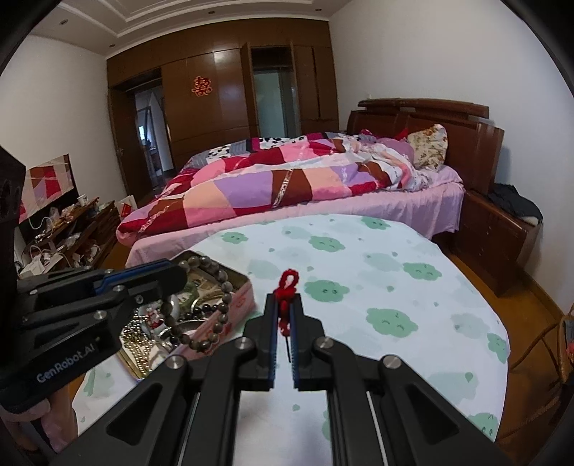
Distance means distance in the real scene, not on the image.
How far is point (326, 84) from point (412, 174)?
2714mm

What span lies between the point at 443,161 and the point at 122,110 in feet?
13.74

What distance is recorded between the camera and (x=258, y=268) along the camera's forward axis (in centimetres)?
37.4

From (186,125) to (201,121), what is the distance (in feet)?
0.77

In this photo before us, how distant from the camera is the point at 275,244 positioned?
1.404 ft

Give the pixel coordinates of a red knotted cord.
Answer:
(287, 287)

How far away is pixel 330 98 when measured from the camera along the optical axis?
2.85 metres

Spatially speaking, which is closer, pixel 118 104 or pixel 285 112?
pixel 118 104

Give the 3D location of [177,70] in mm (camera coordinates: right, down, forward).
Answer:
(-1467, -2500, 2143)

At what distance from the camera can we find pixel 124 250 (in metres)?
1.70

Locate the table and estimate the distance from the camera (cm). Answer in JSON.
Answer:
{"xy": [395, 287], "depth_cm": 29.2}

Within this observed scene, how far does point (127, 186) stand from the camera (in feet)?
8.89

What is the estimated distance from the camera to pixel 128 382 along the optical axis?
18.2 centimetres

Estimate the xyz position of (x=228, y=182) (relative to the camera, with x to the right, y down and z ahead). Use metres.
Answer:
(-0.227, -0.276, 0.926)

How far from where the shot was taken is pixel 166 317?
0.413 feet

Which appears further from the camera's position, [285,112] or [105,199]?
[285,112]

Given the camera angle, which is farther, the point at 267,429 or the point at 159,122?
the point at 159,122

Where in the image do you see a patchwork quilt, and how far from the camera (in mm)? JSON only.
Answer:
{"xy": [268, 183], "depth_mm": 928}

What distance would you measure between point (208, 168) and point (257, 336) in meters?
1.19

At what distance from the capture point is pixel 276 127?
143.61 inches
